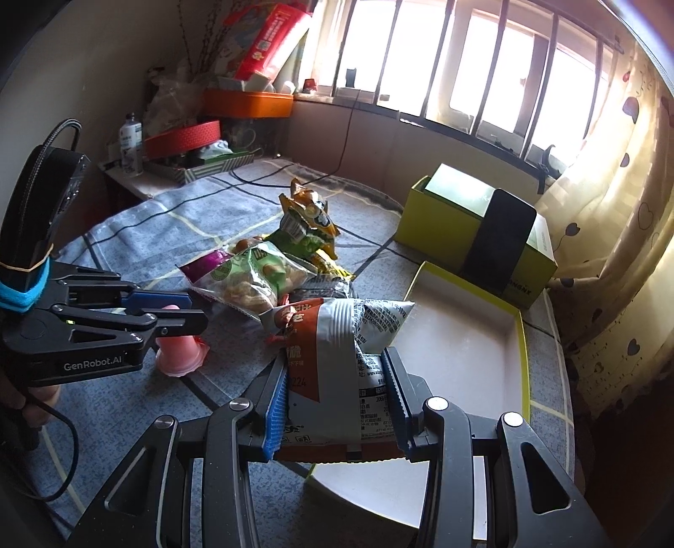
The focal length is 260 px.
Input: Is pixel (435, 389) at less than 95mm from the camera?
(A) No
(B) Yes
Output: (A)
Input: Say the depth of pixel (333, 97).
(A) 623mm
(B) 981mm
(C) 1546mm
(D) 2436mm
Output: (A)
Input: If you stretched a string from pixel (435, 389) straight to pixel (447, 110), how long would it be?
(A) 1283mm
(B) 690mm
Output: (B)
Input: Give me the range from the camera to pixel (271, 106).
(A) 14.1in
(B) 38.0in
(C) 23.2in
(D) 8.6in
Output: (C)
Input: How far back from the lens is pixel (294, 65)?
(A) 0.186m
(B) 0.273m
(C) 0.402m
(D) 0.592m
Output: (D)
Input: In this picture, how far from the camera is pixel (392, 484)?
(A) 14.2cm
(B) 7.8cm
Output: (A)
